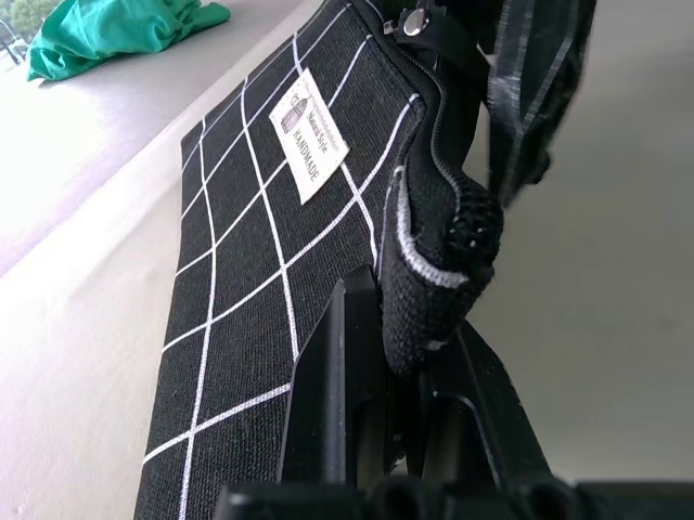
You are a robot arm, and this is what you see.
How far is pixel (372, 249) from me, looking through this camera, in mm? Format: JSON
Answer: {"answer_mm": 108}
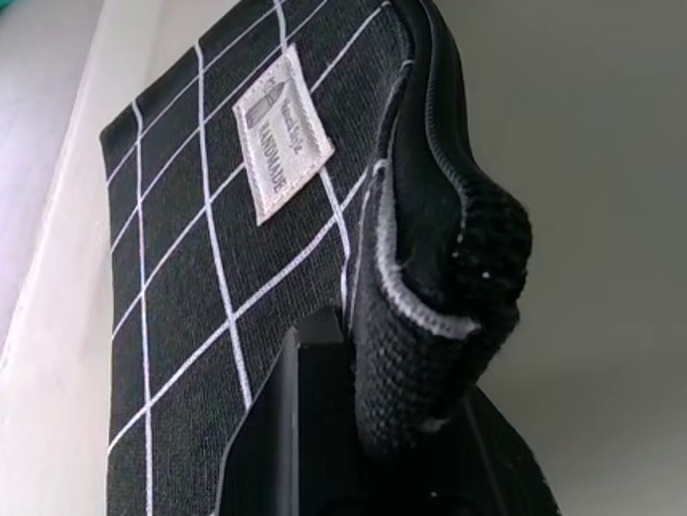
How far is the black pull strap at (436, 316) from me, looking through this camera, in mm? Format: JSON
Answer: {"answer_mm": 57}
